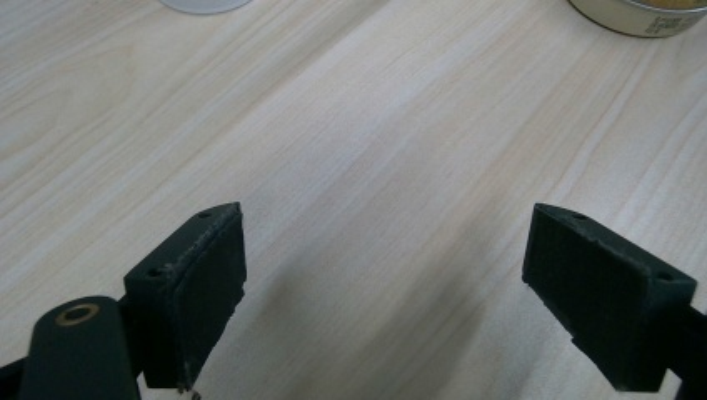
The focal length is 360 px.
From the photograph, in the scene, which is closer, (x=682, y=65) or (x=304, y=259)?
(x=304, y=259)

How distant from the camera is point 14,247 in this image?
0.404 feet

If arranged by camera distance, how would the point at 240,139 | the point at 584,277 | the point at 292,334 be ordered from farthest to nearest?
the point at 240,139, the point at 292,334, the point at 584,277

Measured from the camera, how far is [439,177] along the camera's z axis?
13.5 cm

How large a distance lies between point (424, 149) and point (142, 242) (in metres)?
0.11

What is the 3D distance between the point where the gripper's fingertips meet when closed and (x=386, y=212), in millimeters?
17

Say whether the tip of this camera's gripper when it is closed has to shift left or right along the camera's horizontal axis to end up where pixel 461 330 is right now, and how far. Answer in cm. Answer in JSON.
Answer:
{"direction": "right", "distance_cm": 2.5}

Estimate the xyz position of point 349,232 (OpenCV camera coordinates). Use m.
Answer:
(-0.002, 0.011, 0.127)

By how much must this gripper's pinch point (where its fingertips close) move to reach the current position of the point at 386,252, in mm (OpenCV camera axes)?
(2, 10, 11)

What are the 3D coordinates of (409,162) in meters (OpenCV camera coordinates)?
(0.021, -0.014, 0.137)

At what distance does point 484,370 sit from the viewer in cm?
11.2

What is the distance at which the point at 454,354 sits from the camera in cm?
11.4

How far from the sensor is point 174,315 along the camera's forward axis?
62 millimetres

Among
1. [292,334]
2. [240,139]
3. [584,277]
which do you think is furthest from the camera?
[240,139]

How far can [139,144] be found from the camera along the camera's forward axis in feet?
0.45

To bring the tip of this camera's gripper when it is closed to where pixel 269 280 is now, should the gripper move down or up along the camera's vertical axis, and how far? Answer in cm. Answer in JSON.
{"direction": "down", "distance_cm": 1.9}

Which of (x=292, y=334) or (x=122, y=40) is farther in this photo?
(x=122, y=40)

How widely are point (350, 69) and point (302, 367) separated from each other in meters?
0.12

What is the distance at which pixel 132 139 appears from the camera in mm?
138

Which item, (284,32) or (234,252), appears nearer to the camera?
(234,252)

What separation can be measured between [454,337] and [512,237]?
1.60 inches

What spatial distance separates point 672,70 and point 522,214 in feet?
0.33

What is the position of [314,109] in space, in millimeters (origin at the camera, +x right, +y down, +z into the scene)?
(-16, -36, 144)

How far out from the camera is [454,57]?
155 mm

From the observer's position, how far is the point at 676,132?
14.3cm

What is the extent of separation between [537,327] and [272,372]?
8.6cm

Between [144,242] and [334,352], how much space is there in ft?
0.25
